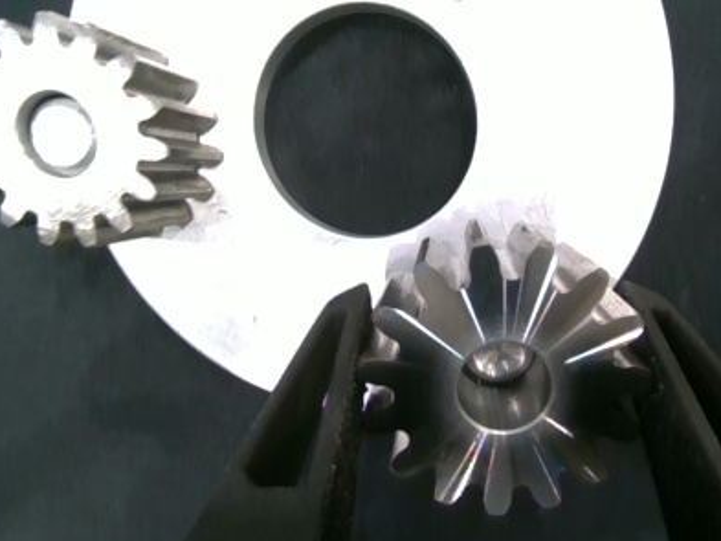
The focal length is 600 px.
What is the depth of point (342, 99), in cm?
13.9
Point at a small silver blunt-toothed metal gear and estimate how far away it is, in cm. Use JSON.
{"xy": [85, 134], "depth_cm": 12.1}
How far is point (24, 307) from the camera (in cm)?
15.8
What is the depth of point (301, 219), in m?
0.14
